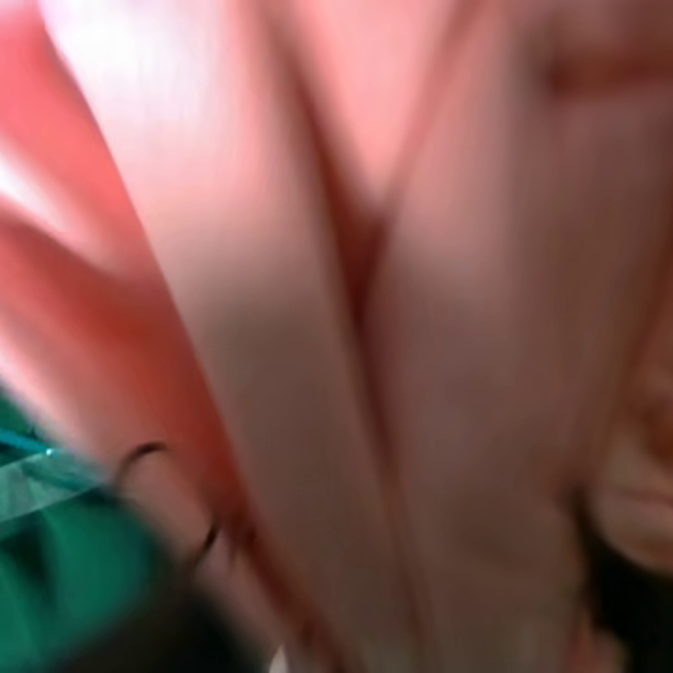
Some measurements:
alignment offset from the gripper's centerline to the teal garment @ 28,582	left 3.8 in, down 1.7 in
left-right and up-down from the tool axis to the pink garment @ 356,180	left 0.6 in, up 1.9 in
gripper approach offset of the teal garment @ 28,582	1.3 in
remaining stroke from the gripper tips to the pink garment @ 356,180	2.2 in
